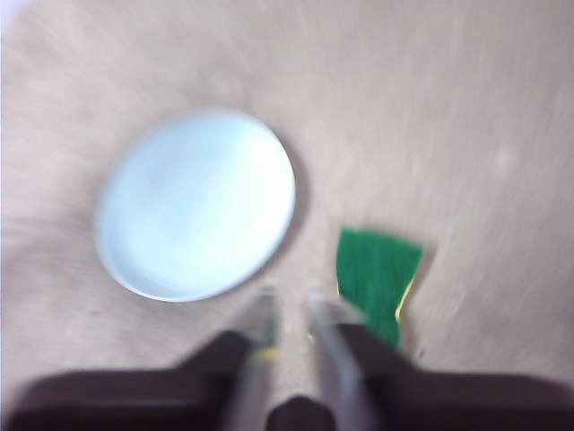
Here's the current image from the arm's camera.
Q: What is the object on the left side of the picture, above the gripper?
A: It is a round, pale white-blue plate or shallow dish.
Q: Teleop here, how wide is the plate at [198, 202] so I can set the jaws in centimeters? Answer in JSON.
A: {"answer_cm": 20.1}
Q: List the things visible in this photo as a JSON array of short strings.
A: ["pale round plate", "green sponge with a yellow edge", "dark gripper fingers", "greyish-brown surface"]
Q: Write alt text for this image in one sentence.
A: A blurry view from above a gripper shows a pale round plate and a green piece with a yellow edge on a greyish-brown surface.
